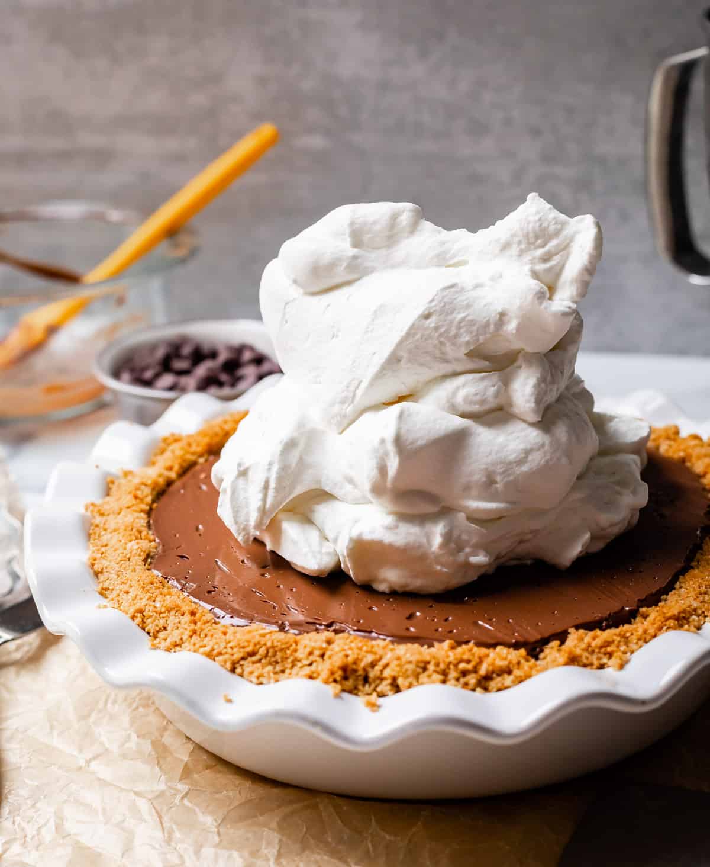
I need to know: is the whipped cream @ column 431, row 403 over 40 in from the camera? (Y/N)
N.

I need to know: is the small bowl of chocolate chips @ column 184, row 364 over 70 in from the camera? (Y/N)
N.

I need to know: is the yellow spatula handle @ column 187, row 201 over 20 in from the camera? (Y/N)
Y.

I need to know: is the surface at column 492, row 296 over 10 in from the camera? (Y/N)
Y.

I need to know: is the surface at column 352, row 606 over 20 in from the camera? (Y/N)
Y.

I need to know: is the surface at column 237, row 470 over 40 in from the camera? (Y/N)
N.

